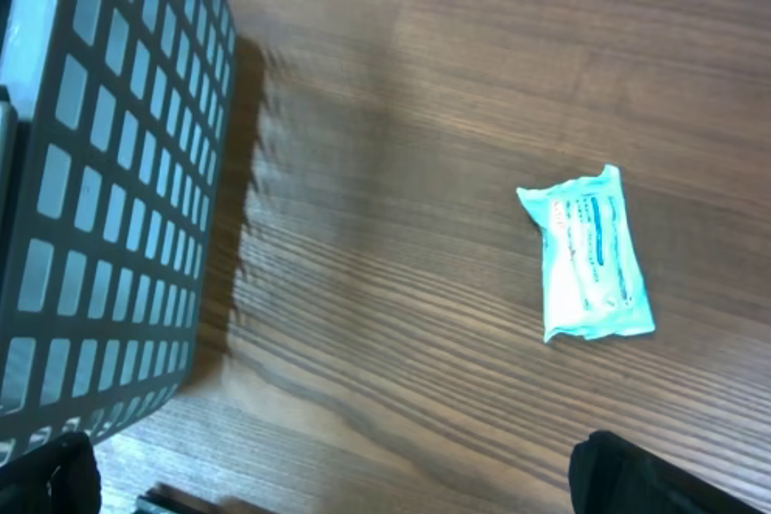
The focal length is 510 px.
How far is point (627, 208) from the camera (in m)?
0.396
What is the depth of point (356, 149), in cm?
42.9
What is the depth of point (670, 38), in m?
0.413
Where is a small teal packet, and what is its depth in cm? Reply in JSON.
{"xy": [598, 308], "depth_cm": 35.4}
